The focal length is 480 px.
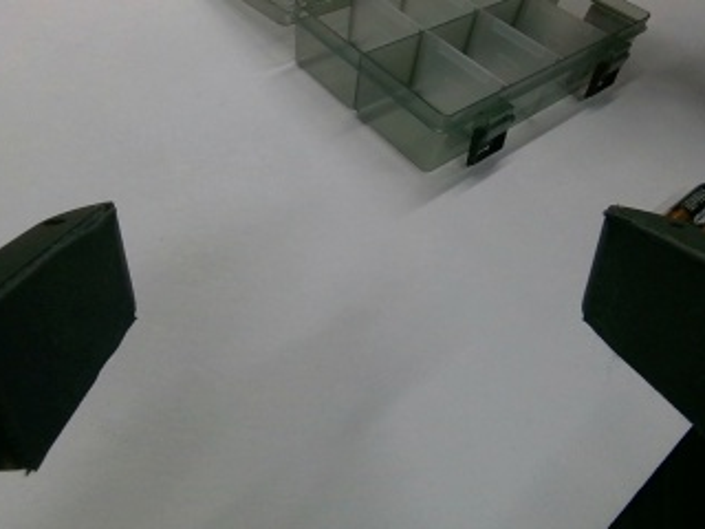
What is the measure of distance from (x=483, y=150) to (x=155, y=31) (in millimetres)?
232

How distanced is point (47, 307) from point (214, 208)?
0.18 metres

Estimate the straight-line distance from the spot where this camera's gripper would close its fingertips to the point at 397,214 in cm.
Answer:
14.6

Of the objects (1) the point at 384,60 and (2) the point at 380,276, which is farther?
(1) the point at 384,60

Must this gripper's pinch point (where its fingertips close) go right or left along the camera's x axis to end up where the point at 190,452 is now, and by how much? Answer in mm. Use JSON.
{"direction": "left", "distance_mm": 59}

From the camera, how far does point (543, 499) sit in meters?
0.18

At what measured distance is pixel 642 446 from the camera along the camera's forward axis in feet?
0.65

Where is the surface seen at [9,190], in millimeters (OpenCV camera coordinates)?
(-169, -36, 226)

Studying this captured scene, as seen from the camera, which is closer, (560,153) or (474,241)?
(474,241)

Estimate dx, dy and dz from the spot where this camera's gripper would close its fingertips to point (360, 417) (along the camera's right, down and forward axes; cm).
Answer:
(0.3, 6.5, 8.0)

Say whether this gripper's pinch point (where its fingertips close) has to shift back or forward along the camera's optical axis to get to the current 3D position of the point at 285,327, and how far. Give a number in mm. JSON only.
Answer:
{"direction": "forward", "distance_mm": 97}

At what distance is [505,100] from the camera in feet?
0.84

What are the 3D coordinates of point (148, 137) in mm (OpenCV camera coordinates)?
(-113, -70, 260)

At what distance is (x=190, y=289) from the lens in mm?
210

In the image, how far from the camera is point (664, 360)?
0.260ft

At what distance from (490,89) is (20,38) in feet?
0.96

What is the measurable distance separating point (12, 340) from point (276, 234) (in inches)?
6.93

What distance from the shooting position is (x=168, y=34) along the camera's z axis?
317 millimetres

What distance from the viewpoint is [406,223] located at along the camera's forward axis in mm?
248

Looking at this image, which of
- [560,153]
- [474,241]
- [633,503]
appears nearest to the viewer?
[633,503]

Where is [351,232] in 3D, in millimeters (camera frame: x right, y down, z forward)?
(-1, -16, 240)

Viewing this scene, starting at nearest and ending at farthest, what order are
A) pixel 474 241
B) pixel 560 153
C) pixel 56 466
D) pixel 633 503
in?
1. pixel 56 466
2. pixel 633 503
3. pixel 474 241
4. pixel 560 153

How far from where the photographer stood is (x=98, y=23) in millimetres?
314

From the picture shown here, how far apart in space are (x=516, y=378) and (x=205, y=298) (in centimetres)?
13.8

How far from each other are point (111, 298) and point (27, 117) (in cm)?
24.0

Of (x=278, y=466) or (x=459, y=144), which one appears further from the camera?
(x=459, y=144)

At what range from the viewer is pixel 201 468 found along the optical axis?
169 mm
